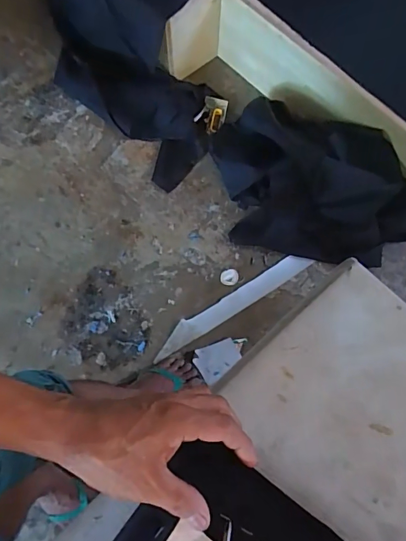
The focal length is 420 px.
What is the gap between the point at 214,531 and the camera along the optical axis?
0.314 m

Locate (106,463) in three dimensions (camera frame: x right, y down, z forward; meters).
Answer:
(-0.066, 0.134, 0.293)

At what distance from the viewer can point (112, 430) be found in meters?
0.303

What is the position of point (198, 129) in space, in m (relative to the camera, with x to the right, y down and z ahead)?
(-0.014, -0.505, 1.506)

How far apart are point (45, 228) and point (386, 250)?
44.31 inches

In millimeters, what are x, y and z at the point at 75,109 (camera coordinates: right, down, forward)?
(-447, -570, 1515)

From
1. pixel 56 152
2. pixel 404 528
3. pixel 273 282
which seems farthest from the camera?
pixel 56 152

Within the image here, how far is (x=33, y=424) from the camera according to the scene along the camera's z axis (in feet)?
0.969

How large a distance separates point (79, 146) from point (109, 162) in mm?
128

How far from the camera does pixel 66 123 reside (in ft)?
4.936

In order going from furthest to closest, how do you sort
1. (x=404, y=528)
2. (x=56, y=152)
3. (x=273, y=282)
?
1. (x=56, y=152)
2. (x=273, y=282)
3. (x=404, y=528)

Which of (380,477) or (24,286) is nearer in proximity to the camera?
(380,477)

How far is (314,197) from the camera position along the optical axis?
126.3cm

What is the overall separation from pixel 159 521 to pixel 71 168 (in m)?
1.324

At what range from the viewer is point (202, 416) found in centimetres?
32.2

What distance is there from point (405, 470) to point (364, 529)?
0.214 feet

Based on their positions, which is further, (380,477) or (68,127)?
(68,127)

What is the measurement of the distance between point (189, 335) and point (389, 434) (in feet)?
2.926

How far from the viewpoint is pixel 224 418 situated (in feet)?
1.087

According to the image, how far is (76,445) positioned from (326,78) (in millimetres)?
1319

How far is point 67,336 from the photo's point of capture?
125.8 centimetres

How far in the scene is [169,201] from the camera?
1.418 m

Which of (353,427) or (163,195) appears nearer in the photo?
(353,427)
